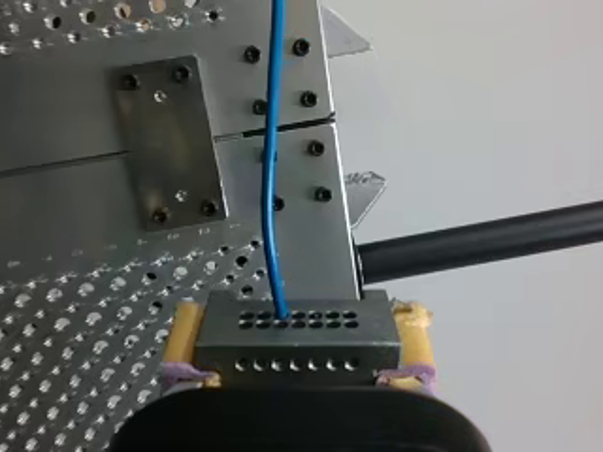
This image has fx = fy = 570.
Q: Tell me which of the point at (294,81) and the point at (560,68) sits nearer to the lens. Return JSON.
A: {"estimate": "point at (294,81)"}
Q: Tell me which of the point at (332,285) and the point at (541,398) sits nearer to the lens. Return JSON.
A: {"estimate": "point at (332,285)"}
Q: Tell me which of the point at (426,264) and the point at (185,21) sits nearer to the lens. Return JSON.
A: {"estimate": "point at (185,21)"}
Q: what depth is the point at (436,119) at
Give it in centimeters. Return JSON.
A: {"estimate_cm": 40.1}
